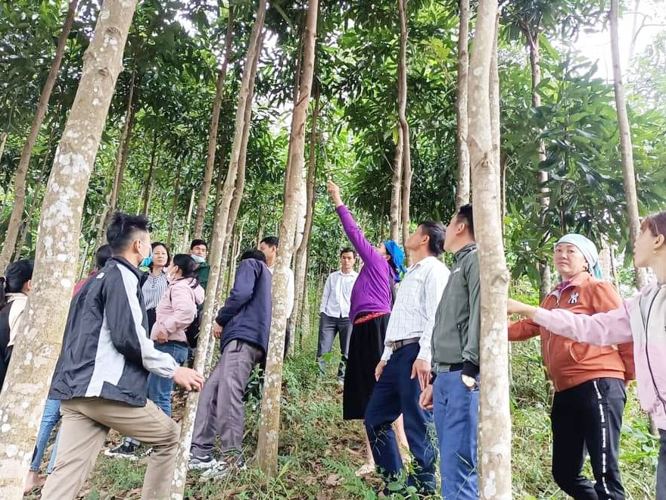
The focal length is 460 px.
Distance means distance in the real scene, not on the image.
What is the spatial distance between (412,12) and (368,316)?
4.71m

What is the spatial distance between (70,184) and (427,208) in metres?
7.90

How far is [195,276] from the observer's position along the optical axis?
505cm

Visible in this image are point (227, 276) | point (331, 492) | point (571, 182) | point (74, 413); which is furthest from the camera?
point (227, 276)

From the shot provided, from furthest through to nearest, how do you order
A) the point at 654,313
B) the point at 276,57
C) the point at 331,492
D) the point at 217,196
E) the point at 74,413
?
the point at 217,196 > the point at 276,57 > the point at 331,492 > the point at 74,413 > the point at 654,313

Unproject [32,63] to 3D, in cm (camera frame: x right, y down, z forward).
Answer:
(-387, -240, 599)

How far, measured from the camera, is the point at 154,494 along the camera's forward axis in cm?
301

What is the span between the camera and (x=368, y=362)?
4.10 metres

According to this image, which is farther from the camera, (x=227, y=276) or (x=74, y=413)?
(x=227, y=276)

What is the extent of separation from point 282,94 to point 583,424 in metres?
6.42

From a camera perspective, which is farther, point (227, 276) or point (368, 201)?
point (227, 276)

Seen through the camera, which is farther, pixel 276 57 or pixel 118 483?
pixel 276 57

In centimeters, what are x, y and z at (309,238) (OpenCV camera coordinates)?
(-48, -24, 935)

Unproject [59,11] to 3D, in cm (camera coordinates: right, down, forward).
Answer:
(-403, -350, 685)

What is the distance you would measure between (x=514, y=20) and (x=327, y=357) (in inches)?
190

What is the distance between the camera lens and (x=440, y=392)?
265cm

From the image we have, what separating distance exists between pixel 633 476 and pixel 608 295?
6.31ft

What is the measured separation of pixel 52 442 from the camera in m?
5.00

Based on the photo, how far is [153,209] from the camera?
51.5 ft

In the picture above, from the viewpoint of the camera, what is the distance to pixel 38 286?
1.83 metres

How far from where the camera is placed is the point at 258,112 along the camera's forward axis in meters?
8.23

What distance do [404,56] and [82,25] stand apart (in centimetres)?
405

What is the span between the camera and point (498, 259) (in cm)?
191
